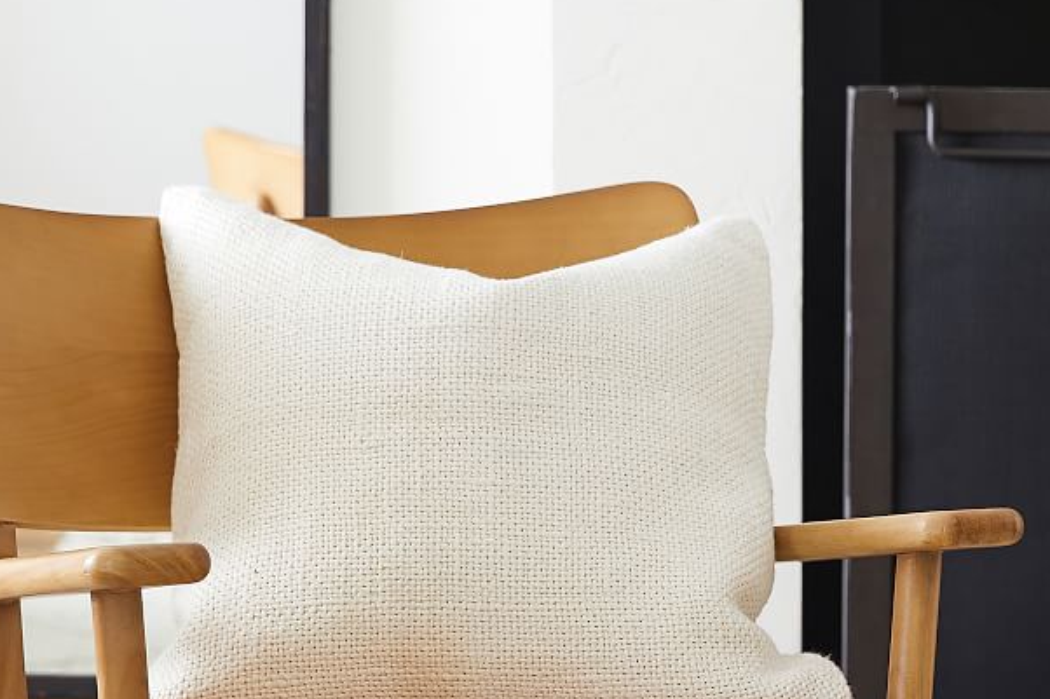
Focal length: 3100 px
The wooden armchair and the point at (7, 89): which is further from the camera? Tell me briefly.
The point at (7, 89), it's more distant.
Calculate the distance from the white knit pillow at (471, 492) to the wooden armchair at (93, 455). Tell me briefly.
Around 0.31 m, point to point.
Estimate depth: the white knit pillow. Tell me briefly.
Somewhere near 2.12 m.
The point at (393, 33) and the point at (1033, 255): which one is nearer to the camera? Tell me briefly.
The point at (1033, 255) is the nearer one.
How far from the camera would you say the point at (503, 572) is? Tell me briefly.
2.11 m from the camera.
